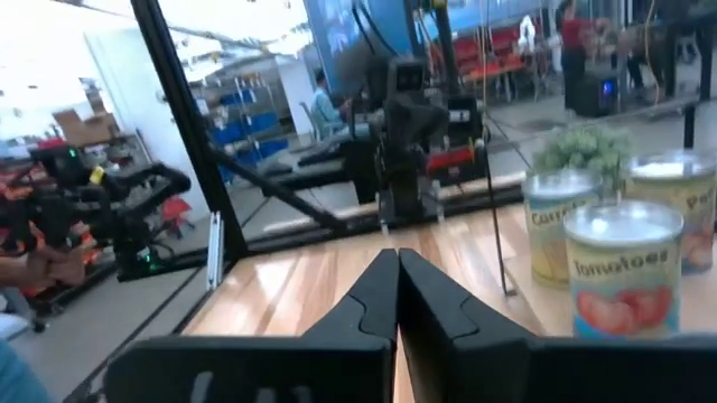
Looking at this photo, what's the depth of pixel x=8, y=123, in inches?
approx. 129.1 in
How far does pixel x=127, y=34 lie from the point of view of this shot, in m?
approx. 3.596 m
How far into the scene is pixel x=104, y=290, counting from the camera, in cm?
approx. 303.3 cm
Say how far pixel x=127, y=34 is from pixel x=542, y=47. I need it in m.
approx. 4.442 m
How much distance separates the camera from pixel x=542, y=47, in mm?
approx. 4098 mm
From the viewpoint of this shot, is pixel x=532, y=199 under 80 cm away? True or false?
true
